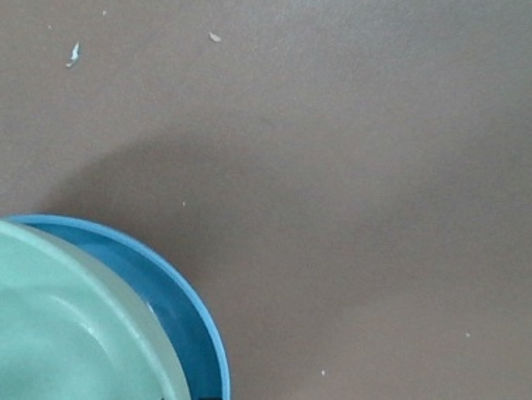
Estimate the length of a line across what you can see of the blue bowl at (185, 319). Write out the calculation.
Actual size ≈ 9.5 cm
Edge pixels: (67, 217), (230, 388)
Apparent size = sqrt((230 - 67)^2 + (388 - 217)^2) = 236 px
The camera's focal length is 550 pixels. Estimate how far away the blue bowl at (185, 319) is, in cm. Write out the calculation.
Depth = focal length * actual size / apparent size = 550 * 9.5 / 236 = 22.1 cm
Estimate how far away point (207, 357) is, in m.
0.226
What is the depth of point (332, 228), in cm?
23.9
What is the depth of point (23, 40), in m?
0.221
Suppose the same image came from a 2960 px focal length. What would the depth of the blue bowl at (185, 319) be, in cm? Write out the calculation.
Depth = focal length * actual size / apparent size = 2960 * 9.5 / 236 = 119.2 cm
